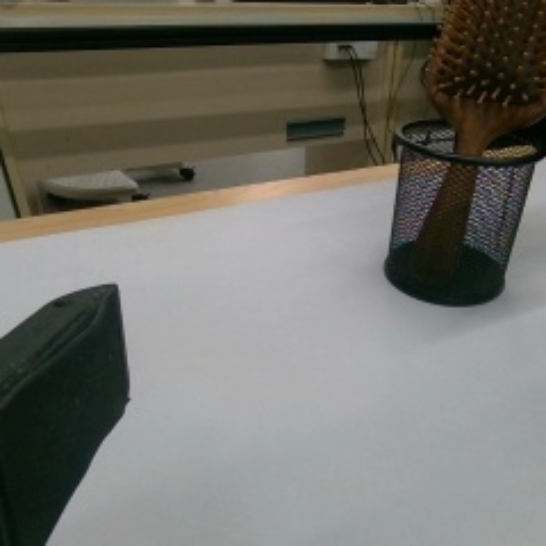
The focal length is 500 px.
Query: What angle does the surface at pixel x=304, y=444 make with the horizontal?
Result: ~0 degrees
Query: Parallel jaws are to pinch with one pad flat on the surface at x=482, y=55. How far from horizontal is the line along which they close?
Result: ~19 degrees
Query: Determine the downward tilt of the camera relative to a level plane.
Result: ~30 degrees
